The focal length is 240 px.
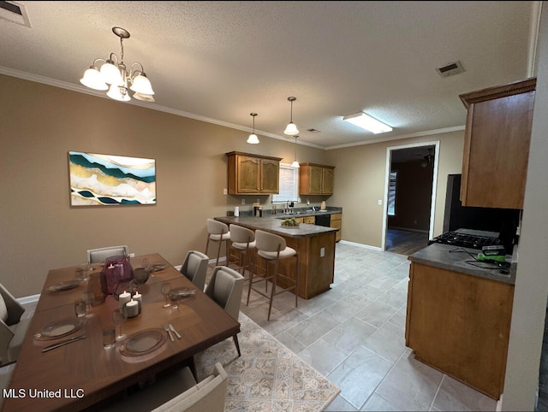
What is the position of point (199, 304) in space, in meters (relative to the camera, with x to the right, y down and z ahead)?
(-0.48, 0.64, 1.55)

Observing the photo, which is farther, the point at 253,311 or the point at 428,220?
the point at 428,220

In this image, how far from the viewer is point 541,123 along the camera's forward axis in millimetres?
920

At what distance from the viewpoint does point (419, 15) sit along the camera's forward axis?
725 millimetres

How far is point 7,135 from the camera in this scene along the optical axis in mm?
2512

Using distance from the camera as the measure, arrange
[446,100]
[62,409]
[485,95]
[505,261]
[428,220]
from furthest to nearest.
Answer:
[428,220], [446,100], [505,261], [485,95], [62,409]

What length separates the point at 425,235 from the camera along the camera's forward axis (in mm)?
7242

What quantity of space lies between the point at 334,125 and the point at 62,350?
419cm

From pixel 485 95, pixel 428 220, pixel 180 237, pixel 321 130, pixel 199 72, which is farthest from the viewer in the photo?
pixel 428 220

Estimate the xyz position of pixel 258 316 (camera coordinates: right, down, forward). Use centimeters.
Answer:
(-17, 117, 254)

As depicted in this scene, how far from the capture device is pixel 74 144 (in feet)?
9.41

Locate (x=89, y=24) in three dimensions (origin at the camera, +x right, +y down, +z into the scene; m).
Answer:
(-1.37, -1.35, 1.79)

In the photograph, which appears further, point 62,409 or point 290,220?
point 290,220

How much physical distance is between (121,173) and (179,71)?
1.63 m

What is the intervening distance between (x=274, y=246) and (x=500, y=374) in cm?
186

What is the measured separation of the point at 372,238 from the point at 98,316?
506 cm

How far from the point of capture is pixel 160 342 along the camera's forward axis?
1200 millimetres

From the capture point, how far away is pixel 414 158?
7.43 metres

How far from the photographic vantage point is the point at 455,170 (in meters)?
4.15

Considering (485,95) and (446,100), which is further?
(446,100)

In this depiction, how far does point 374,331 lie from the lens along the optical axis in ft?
7.57

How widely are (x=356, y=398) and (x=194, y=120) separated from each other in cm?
393

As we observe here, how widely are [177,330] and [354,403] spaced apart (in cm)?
124
